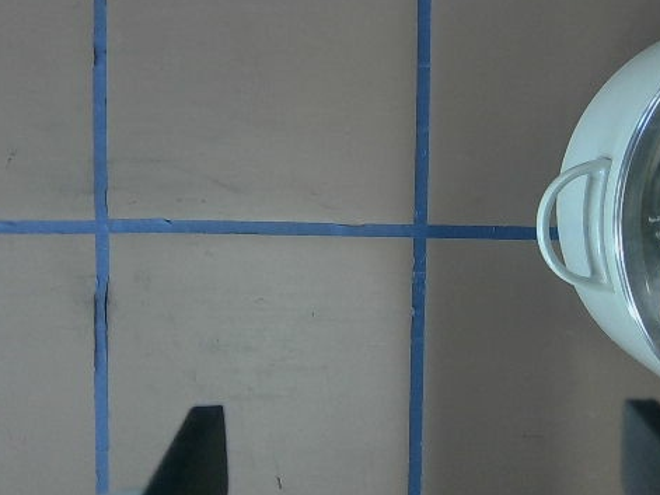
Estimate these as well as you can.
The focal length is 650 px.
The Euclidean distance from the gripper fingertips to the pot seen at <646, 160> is 23.9 cm.
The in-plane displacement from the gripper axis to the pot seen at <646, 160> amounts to 13.6 cm right and 5.1 cm up.
